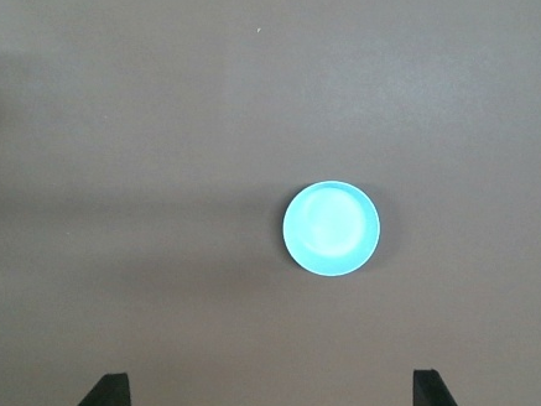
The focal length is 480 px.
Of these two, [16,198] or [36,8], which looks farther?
[16,198]

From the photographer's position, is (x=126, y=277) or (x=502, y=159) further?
(x=126, y=277)

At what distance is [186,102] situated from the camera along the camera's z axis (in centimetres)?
62.5

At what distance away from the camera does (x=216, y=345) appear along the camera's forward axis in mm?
677

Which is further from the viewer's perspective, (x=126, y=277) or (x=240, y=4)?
(x=126, y=277)

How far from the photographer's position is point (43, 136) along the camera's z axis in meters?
0.651

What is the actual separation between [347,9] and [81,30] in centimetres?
33.7

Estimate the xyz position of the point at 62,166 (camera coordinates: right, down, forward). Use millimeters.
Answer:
(-275, -49, 656)

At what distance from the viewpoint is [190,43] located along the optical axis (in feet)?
2.010

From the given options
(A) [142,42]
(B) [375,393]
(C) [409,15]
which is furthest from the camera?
(B) [375,393]

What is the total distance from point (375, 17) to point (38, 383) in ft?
2.254

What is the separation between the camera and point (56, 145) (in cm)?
65.2

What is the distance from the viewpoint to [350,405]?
0.672m

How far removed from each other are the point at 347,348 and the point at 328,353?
27mm

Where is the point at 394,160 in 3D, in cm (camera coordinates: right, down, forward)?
(16.1, -5.5, 61.2)

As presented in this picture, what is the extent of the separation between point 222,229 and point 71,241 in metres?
0.209

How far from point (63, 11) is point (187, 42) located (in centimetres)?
16.2

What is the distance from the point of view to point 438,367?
2.135ft

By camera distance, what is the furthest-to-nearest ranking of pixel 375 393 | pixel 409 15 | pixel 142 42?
pixel 375 393, pixel 142 42, pixel 409 15

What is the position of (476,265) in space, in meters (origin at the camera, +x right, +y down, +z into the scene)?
(0.276, 0.084, 0.624)

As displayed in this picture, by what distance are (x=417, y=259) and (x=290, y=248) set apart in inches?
6.82

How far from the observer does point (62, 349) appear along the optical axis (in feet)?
2.294

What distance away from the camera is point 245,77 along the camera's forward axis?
2.011ft
